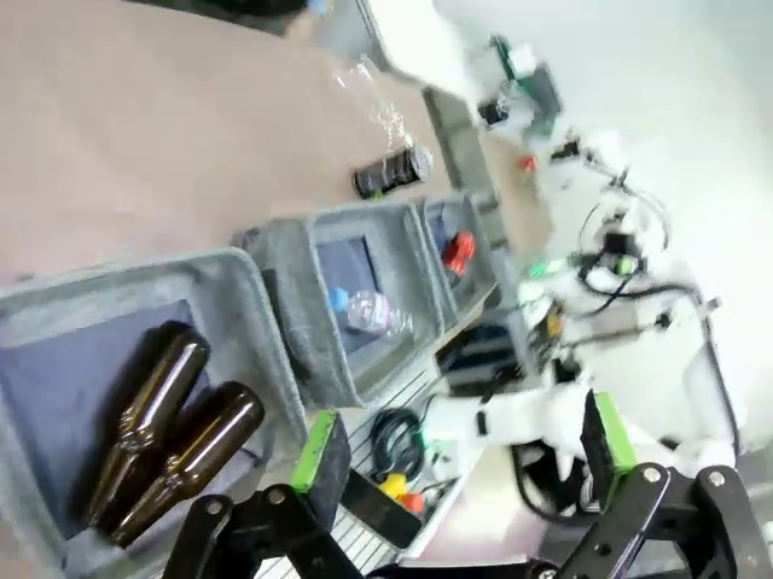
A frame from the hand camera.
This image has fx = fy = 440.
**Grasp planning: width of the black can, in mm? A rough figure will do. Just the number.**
53

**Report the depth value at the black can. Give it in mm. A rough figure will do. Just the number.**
668

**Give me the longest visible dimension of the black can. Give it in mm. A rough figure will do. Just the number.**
133

